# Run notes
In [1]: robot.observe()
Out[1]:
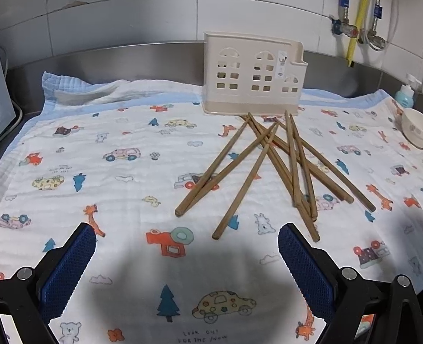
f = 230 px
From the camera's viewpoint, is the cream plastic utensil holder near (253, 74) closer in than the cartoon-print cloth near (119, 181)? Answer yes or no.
no
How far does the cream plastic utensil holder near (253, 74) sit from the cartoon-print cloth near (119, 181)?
274 mm
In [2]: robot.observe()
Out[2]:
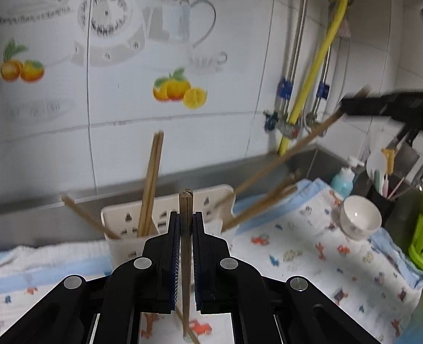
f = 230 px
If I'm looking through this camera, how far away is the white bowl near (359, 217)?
526 mm
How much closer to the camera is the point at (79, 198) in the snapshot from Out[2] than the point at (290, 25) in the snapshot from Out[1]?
133 mm
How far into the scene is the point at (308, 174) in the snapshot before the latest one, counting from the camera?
279 mm
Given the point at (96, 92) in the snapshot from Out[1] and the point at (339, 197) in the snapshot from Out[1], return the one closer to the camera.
the point at (339, 197) in the snapshot from Out[1]
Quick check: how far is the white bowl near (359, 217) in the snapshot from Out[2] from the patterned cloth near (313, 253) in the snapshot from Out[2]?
213 mm
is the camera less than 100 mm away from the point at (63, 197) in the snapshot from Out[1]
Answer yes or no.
no
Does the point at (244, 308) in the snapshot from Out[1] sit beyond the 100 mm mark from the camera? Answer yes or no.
yes
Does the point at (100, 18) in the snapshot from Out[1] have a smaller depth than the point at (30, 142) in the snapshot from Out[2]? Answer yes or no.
no
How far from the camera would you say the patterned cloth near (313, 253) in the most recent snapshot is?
439 mm
